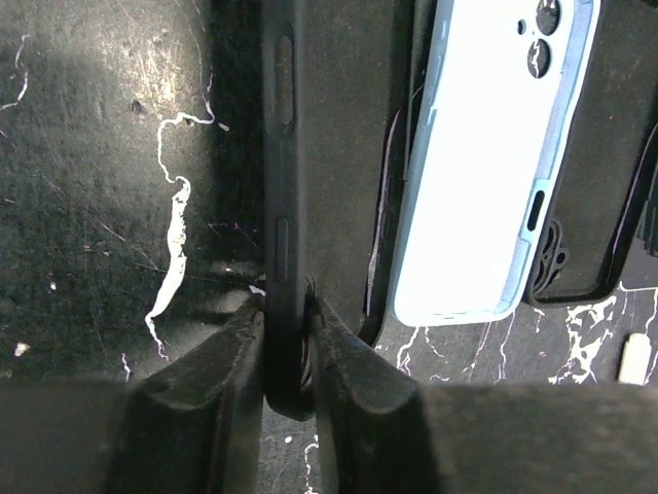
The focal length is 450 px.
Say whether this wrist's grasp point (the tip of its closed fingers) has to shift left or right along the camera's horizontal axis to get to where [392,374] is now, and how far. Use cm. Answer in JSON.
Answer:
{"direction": "right", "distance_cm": 2.6}

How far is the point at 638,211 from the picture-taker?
0.255 metres

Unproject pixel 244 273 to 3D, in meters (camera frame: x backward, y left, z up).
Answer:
(-0.159, 0.031, -0.009)

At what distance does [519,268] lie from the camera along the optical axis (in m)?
0.217

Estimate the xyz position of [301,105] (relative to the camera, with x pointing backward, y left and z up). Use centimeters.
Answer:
(-12.6, 0.8, 4.0)

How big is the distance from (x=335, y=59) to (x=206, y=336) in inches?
4.25

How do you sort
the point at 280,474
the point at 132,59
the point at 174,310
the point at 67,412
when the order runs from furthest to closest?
the point at 280,474
the point at 174,310
the point at 132,59
the point at 67,412

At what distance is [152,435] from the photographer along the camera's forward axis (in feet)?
0.148

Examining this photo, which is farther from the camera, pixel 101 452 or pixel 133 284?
pixel 133 284

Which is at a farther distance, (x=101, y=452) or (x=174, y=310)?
(x=174, y=310)

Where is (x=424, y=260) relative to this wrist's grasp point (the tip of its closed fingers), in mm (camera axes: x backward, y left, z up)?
(-41, -54, 13)

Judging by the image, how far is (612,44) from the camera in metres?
0.215

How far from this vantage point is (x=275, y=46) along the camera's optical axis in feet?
0.414

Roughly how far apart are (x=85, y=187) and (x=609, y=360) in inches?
12.72

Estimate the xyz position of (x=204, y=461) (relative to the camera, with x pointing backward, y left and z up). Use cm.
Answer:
(-6.5, 1.9, -3.2)

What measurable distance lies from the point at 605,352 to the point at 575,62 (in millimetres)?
191

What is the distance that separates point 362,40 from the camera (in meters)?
0.157

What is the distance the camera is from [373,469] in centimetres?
5.8

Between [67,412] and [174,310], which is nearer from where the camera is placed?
[67,412]

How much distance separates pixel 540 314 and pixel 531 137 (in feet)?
0.332

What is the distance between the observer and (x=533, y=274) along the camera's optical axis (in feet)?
0.768

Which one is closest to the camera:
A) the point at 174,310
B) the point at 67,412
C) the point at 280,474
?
the point at 67,412

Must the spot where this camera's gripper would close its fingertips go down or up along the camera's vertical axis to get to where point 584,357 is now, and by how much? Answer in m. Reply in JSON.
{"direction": "down", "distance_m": 0.050}

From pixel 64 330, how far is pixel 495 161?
7.17 inches

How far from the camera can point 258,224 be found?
157 millimetres

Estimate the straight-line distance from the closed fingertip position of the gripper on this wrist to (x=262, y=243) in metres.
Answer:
0.025

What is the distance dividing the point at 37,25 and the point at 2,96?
2.1 cm
